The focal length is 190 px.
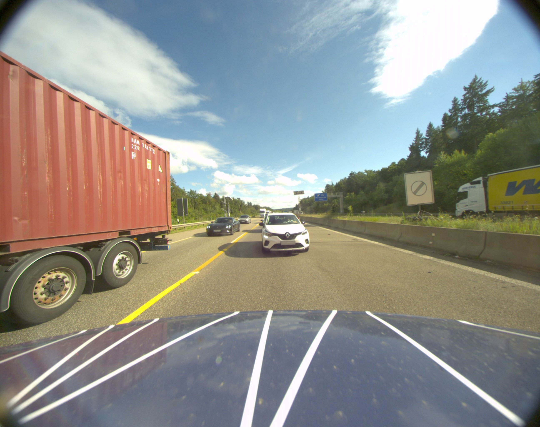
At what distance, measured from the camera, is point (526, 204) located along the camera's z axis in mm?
12924

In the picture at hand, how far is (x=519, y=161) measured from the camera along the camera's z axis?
1940 cm

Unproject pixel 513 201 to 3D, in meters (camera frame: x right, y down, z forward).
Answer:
(17.48, -1.02, 13.65)

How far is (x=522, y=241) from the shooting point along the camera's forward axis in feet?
15.6

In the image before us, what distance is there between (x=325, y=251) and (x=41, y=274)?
7751mm

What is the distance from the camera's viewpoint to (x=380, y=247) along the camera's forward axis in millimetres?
8437

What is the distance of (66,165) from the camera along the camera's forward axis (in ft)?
10.4

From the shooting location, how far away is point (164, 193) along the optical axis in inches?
236

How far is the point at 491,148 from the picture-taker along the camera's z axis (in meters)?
22.9

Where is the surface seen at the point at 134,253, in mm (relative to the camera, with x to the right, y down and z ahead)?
(-3337, 911, 4634)

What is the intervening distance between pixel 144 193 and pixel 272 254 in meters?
4.88

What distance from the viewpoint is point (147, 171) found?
17.2 feet

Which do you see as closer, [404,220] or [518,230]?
[518,230]

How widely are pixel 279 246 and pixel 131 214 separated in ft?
14.4

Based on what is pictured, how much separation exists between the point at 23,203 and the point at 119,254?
187 centimetres

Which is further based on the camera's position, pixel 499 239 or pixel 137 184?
pixel 499 239

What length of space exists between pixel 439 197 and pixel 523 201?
69.4 feet

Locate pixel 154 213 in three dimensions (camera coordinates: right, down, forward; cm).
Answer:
(-337, -5, 547)

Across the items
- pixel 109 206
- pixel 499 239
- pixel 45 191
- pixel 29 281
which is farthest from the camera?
pixel 499 239

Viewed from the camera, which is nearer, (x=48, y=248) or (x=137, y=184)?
(x=48, y=248)

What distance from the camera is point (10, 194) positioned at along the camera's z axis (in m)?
2.48

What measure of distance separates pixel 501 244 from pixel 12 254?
1000cm

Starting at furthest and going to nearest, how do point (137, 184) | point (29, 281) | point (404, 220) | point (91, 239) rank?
point (404, 220), point (137, 184), point (91, 239), point (29, 281)
